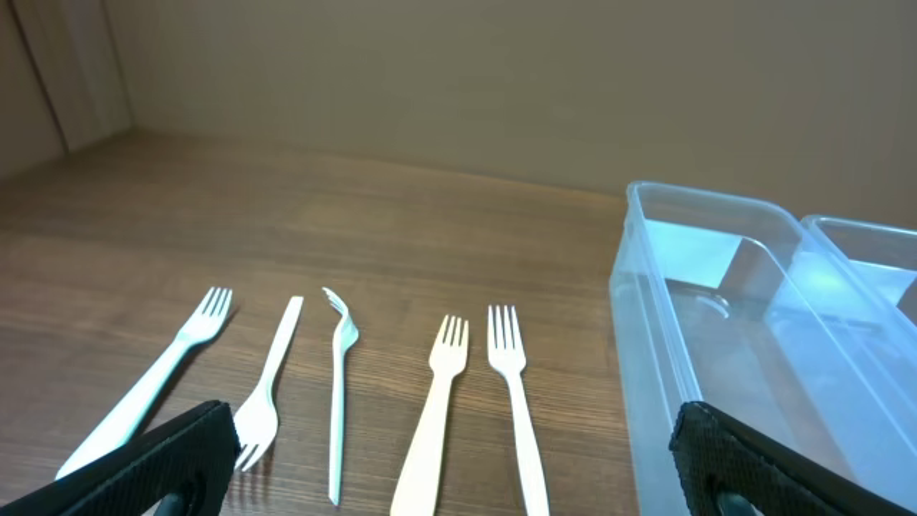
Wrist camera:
What lateral offset separates the white fork at (419, 480) from the gripper's fingertips in inches?
Answer:
From here, 0.9in left.
Looking at the image, how far left or right of the fingertips is the pale fork at (505, 338) in inches?
Answer:
It's 1.4in right.
Say whether the arm needs to shift left or right to align with the container at (755, 331).
Answer:
Should be right.
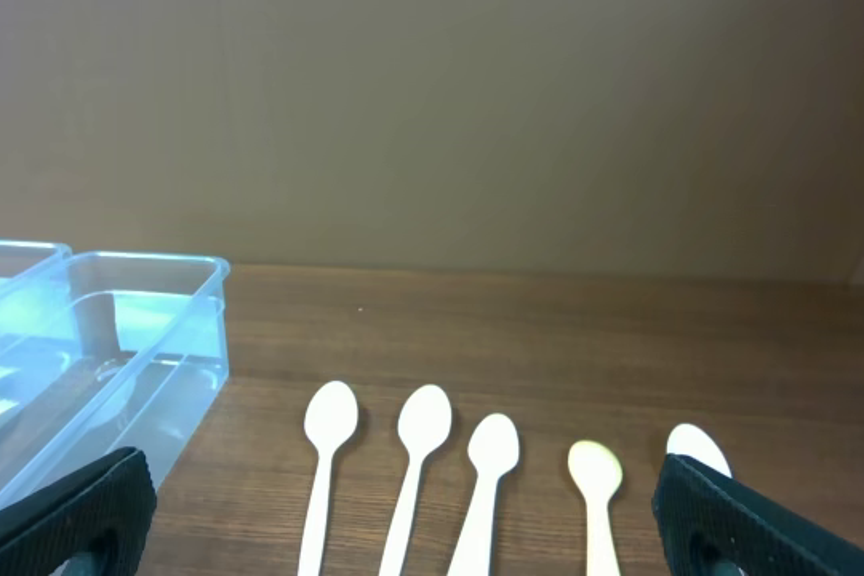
What lateral offset separates the container at (100, 362) from the gripper's fingertips in inches?
Answer:
From here, 10.3in left.
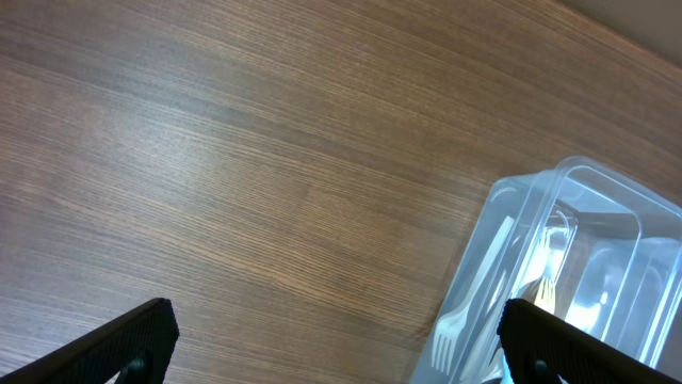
What lateral offset separates the container at (577, 228) from the gripper's fingertips in inches?
Answer:
From here, 10.0in right.
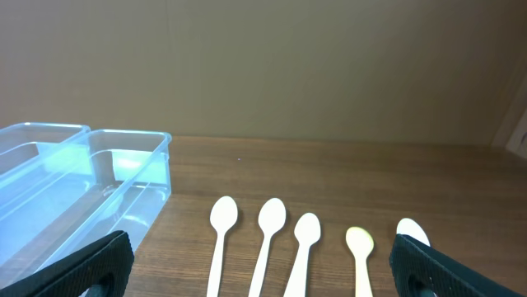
What lateral offset separates the container at (100, 190) from the gripper's fingertips in inches?
Answer:
From here, 10.4in left.
